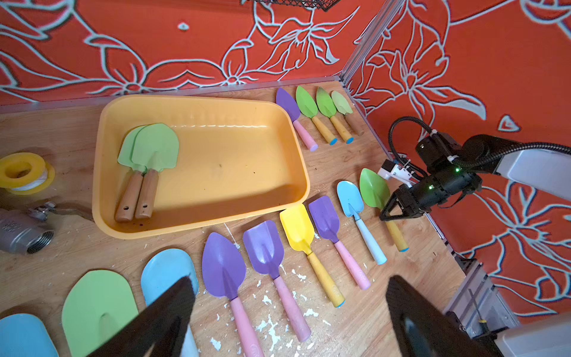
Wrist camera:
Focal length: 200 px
The lateral shift required before the jaws line up with the shallow yellow-orange plastic storage box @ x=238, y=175 is 0.112 meters left.
The arm's lateral step to align the jaws with the shovel @ x=262, y=242 is 0.051 meters left.
Measured along the approach axis, the fingertips are short of the shallow yellow-orange plastic storage box by 0.336 meters.
Relative to the camera, the shovel @ x=262, y=242 sits at a depth of 0.392 meters.
